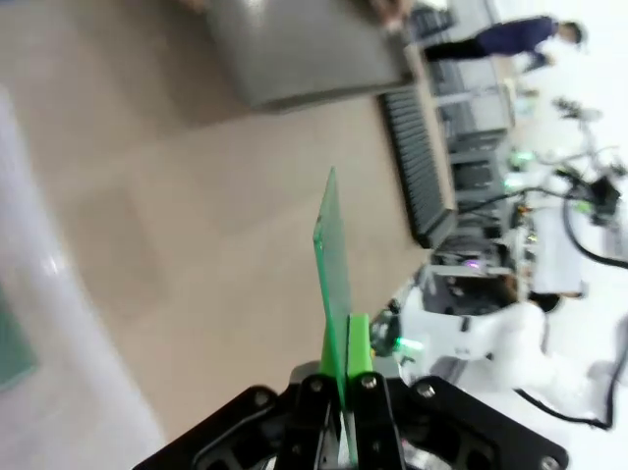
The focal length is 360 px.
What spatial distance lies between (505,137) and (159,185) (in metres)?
2.62

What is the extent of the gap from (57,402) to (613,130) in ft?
14.84

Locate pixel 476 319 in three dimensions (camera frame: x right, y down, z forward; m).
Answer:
(0.425, 0.220, 0.851)

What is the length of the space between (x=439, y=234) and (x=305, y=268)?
0.42 meters

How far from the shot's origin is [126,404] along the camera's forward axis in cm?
30.5

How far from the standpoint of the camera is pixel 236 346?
0.42 metres

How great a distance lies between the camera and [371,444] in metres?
0.08

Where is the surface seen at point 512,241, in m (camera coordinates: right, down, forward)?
(1.476, 0.047, 2.373)

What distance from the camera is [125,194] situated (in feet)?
1.04

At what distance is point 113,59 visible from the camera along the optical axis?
298 millimetres

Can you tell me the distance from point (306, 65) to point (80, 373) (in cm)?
42.1

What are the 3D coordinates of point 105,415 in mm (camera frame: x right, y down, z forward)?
(-212, 183, 285)

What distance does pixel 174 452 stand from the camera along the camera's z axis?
7.5cm

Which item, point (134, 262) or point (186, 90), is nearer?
point (134, 262)

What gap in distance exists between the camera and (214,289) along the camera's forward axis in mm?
396

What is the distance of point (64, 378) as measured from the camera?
258 mm

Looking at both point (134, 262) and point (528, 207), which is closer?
point (134, 262)

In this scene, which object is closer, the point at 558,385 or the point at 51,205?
the point at 51,205

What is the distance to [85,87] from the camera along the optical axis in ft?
0.91

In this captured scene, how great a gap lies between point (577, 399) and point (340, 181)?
83.6 centimetres

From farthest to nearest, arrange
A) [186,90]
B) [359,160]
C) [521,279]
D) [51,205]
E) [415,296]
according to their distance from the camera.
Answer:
1. [521,279]
2. [415,296]
3. [359,160]
4. [186,90]
5. [51,205]

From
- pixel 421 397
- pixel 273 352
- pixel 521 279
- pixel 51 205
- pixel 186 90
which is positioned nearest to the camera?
pixel 421 397

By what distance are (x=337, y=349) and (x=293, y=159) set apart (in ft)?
1.36
